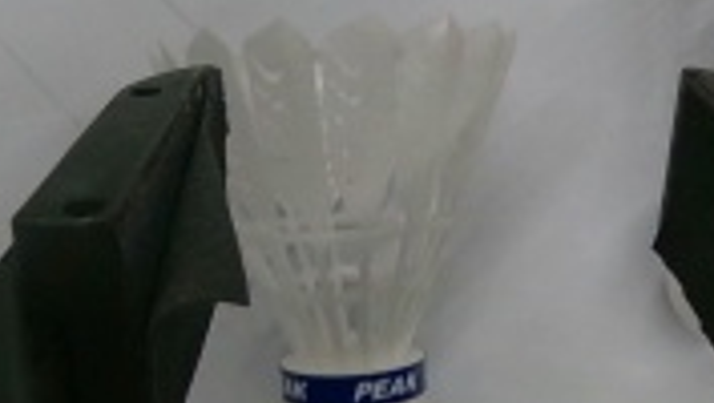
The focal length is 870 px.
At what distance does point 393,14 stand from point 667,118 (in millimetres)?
64

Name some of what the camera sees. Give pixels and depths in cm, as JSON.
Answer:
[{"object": "shuttlecock", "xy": [357, 251], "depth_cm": 13.8}]

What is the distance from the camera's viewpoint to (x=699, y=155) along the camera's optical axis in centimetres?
10.0

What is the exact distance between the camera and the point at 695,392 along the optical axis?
0.17 meters

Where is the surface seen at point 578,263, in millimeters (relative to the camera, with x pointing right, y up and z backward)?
(46, -13, -177)

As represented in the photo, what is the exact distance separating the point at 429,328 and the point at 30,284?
0.11 metres

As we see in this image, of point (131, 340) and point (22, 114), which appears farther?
point (22, 114)

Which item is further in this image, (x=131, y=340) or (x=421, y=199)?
(x=421, y=199)

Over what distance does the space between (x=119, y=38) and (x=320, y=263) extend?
0.08m

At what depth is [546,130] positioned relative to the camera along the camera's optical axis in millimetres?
184

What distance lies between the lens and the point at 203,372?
0.17 m

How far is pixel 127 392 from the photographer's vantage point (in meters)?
0.08

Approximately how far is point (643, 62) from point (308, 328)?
3.88 inches

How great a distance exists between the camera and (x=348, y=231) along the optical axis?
0.448 ft

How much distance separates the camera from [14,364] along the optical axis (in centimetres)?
6.7

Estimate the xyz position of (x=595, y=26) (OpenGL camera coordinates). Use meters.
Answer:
(0.053, 0.039, -0.190)

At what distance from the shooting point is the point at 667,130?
0.608 feet
